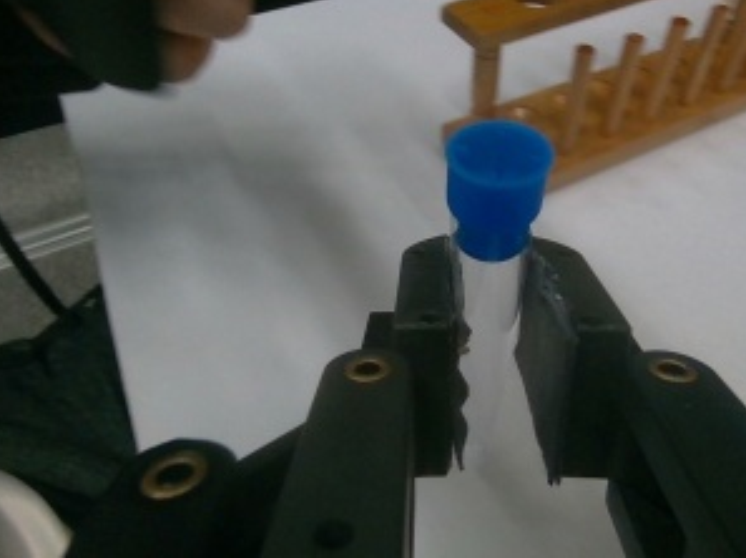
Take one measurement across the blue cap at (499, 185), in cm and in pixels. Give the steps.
True size ≈ 2.1 cm
Edge pixels: (499, 119), (499, 262)
Apparent size = 262 - 119 = 143 px
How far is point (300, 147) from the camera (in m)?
0.328
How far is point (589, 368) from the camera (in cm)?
7.6
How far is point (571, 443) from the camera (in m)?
0.081
